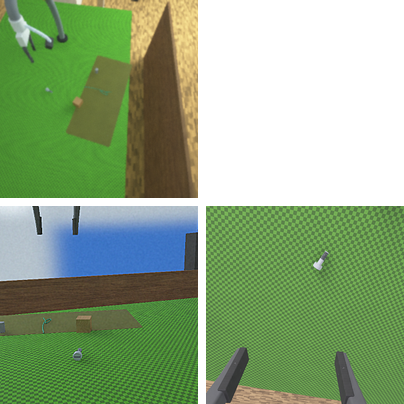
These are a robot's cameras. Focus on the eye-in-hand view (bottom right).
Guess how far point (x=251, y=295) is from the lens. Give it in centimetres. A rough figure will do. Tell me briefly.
In this image, the depth of point (x=251, y=295) is roughly 45 cm.

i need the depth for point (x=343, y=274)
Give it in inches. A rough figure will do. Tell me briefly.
From the viewpoint of this photo, point (x=343, y=274) is 16 in away.

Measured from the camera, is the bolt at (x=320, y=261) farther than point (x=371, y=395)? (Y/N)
N

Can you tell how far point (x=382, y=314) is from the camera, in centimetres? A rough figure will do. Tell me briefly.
Relative to the camera, point (x=382, y=314) sits at a depth of 46 cm.

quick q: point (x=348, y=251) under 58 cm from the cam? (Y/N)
Y

